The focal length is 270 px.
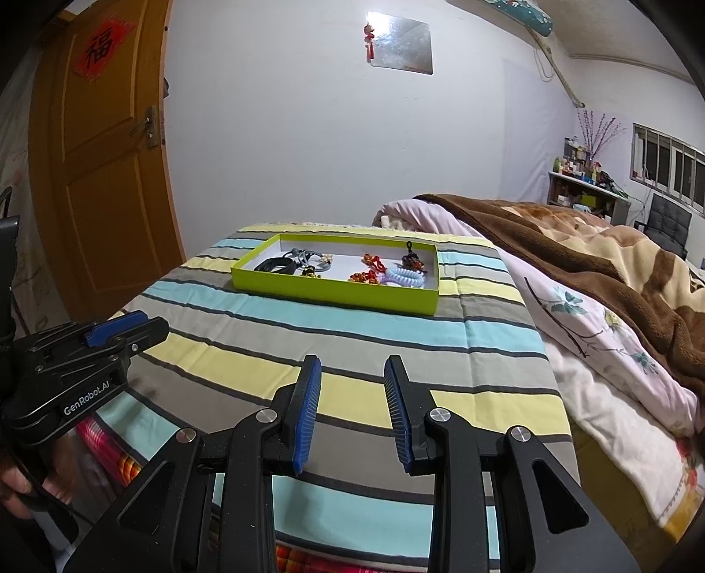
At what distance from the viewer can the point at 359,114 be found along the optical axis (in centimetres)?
120.8

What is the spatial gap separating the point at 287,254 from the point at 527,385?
41.3 cm

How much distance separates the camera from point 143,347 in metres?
0.139

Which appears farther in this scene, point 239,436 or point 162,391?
point 162,391

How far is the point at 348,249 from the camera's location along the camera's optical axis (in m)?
0.453

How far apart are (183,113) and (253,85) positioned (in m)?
0.387

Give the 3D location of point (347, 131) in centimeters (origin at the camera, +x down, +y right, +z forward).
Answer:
(-86.8, -1.6, 124.2)

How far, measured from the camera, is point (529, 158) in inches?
62.48

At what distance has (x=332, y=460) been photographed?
162 mm

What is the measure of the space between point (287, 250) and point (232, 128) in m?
1.078

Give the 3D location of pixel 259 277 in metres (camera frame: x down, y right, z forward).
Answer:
(-0.024, -0.120, 0.343)

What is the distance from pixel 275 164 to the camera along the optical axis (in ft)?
4.077

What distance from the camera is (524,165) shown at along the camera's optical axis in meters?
1.606

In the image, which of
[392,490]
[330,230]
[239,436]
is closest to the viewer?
[239,436]

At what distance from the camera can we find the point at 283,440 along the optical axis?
7.2 cm

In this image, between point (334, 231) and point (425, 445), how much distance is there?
0.526 meters

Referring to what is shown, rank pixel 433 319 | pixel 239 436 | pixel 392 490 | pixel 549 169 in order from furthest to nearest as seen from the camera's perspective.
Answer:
pixel 549 169
pixel 433 319
pixel 392 490
pixel 239 436

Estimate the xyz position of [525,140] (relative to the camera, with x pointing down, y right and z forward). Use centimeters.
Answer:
(-118.6, 133.3, 150.2)

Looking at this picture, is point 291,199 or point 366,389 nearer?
point 366,389

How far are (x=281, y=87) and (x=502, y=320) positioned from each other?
4.651 ft

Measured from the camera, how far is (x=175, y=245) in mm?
978

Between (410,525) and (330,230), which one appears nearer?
(410,525)

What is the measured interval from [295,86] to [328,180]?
558 mm
